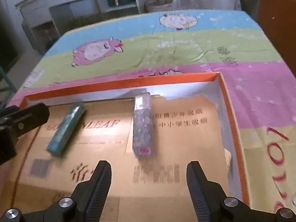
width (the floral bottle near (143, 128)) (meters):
0.02
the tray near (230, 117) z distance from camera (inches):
7
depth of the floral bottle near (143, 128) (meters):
0.19
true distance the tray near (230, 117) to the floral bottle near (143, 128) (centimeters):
9
